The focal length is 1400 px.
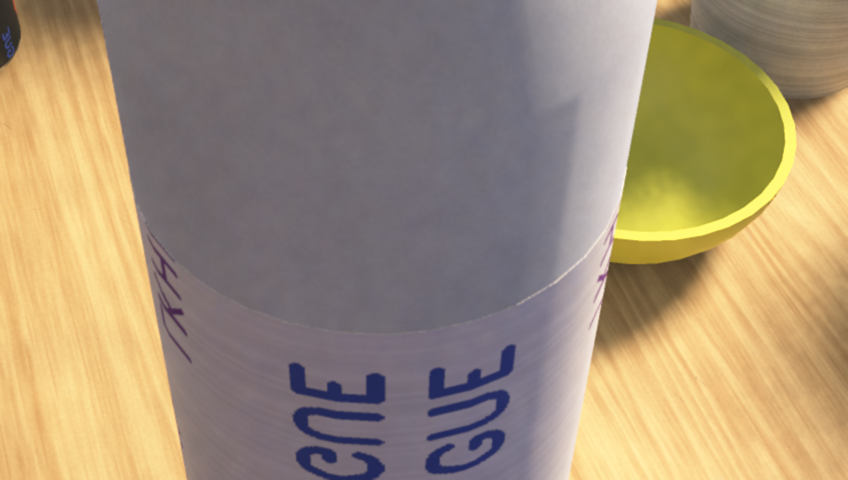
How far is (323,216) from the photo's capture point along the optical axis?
0.17 meters

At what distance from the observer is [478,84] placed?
163 mm

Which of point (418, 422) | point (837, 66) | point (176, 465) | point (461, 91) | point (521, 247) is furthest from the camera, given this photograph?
point (837, 66)

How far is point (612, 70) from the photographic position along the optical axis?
0.17 m

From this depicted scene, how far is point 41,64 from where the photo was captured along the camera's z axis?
17.72 inches

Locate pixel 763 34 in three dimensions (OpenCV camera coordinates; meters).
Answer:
(0.104, -0.063, 0.429)

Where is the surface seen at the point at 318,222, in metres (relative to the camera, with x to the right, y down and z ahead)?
(-0.013, -0.002, 0.175)

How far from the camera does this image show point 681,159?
0.42m

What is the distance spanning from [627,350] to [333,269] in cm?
21.0

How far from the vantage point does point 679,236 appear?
0.36 m

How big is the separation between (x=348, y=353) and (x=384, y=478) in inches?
1.26

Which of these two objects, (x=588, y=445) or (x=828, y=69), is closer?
(x=588, y=445)

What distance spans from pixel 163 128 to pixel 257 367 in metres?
0.04

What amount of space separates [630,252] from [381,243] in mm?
202

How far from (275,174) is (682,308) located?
0.24 metres

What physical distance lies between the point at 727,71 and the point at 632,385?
10.6cm

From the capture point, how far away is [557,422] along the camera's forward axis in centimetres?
23.2

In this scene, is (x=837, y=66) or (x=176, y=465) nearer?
(x=176, y=465)

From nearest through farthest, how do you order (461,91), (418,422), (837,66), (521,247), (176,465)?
(461,91) < (521,247) < (418,422) < (176,465) < (837,66)

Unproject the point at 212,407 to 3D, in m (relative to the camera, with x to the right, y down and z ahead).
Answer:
(-0.033, 0.026, 0.221)

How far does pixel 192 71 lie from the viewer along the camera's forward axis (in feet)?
0.55

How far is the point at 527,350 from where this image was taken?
206 millimetres

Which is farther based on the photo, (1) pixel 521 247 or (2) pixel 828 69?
(2) pixel 828 69
